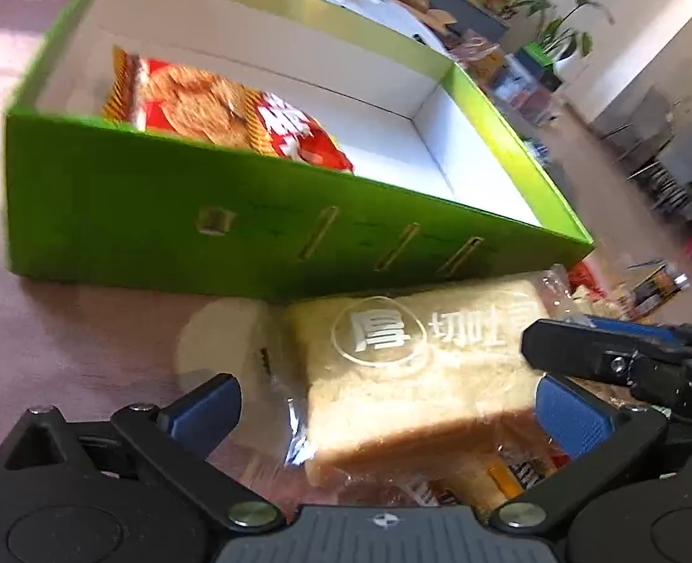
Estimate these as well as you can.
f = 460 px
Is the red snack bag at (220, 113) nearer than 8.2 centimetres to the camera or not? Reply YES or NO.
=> NO.
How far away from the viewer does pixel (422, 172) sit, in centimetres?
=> 31.7 centimetres.
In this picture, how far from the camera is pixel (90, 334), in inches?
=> 5.3 inches.
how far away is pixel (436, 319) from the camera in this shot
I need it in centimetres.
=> 15.6 centimetres.
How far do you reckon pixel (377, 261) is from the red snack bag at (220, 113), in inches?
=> 3.3 inches.
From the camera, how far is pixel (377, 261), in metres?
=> 0.174 metres.
